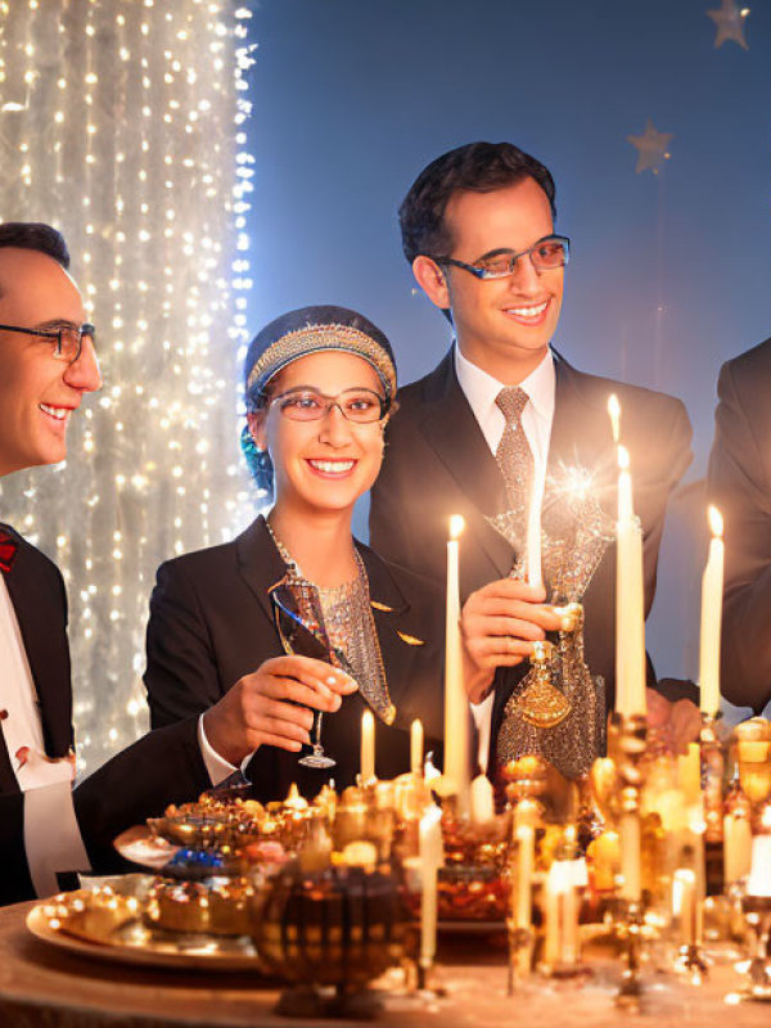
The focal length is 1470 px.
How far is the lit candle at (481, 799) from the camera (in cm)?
209.0
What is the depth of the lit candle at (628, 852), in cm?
175.0
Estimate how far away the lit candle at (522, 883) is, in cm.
175.8
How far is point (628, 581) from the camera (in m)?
1.776
